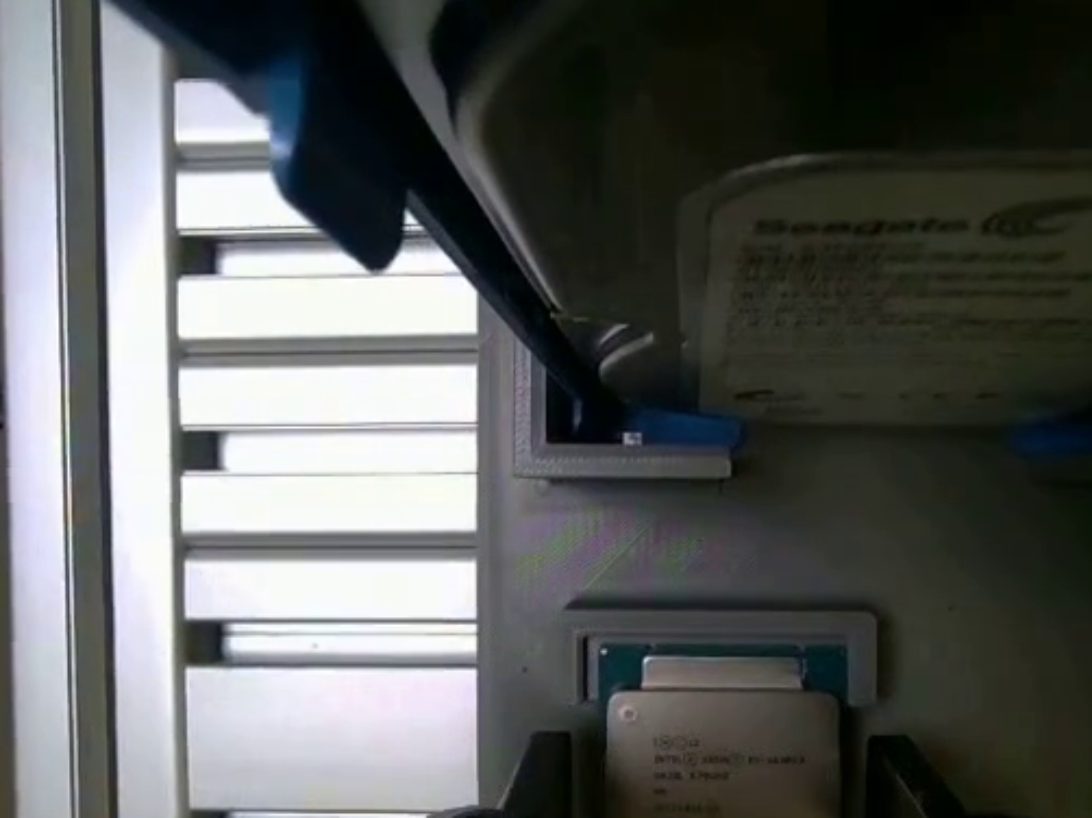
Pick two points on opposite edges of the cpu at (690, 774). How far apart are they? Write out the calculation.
Real size ≈ 4.2 cm
Edges: (603, 774), (842, 774)
Size in the image = 842 - 603 = 239 px
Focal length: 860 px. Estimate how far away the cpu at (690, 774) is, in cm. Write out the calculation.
Depth = focal length * real size / size in the image = 860 * 4.2 / 239 = 15.1 cm
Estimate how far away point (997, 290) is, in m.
0.07
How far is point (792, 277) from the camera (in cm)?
6.3
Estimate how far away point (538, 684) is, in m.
0.17
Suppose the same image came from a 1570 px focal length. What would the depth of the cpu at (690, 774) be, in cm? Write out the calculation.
Depth = focal length * real size / size in the image = 1570 * 4.2 / 239 = 27.6 cm
